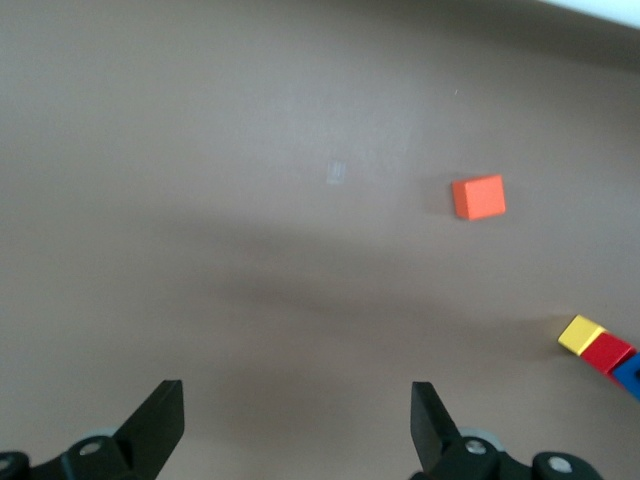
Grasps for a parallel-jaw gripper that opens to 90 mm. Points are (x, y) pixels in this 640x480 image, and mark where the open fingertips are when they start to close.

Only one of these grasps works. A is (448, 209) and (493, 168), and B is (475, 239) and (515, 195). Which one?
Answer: A

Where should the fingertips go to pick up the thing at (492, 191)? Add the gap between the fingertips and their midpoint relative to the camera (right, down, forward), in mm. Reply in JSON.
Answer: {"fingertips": [[472, 226], [479, 165]], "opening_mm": 84, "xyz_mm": [210, -67, 533]}

